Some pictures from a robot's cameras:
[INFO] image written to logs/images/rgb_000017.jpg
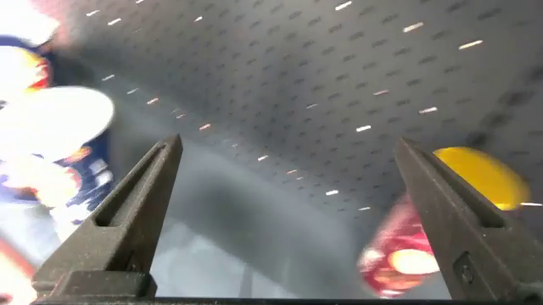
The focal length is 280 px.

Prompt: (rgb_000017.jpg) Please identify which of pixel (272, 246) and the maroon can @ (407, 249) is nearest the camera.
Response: The maroon can @ (407, 249), it seems.

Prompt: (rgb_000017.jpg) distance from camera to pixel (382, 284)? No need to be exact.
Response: Roughly 36 centimetres.

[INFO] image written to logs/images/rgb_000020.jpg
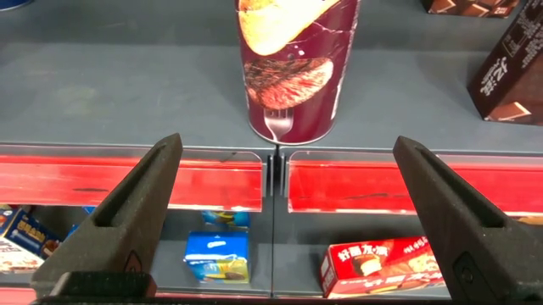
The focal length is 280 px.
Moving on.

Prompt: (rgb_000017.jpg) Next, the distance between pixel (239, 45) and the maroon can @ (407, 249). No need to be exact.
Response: The distance is about 34 centimetres.

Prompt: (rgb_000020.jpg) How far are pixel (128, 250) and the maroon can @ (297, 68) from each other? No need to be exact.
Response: roughly 12 centimetres

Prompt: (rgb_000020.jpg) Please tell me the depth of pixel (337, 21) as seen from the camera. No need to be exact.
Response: Roughly 13 centimetres from the viewpoint.

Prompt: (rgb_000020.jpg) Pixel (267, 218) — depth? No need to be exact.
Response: About 59 centimetres from the camera.

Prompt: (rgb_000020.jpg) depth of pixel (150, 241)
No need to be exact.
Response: Around 9 centimetres.

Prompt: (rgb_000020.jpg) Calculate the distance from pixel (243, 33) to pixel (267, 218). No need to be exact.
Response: roughly 49 centimetres

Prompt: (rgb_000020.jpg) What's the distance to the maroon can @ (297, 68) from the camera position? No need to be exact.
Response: Somewhere near 15 centimetres.

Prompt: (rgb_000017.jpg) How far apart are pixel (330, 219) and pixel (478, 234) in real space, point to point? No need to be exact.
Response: roughly 40 centimetres

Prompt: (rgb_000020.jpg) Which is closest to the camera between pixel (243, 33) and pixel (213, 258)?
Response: Pretty sure it's pixel (243, 33).

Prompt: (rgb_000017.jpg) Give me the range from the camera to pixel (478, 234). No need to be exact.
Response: It's roughly 8 centimetres from the lens.

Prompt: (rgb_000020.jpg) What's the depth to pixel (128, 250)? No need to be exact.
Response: Maybe 7 centimetres.

